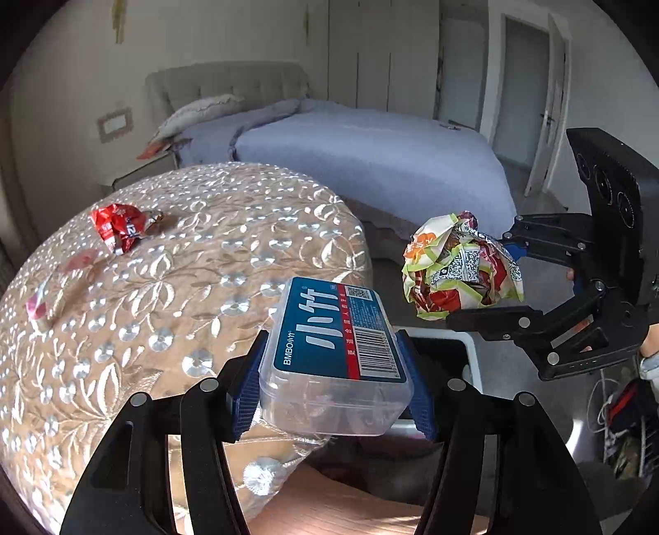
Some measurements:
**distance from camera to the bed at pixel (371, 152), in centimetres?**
82.2

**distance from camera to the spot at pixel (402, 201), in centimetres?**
82.4

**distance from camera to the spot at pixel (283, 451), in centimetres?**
11.6

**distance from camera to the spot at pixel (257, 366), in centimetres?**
8.7

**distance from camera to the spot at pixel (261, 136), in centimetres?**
101.5

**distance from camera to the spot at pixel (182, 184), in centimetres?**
43.9

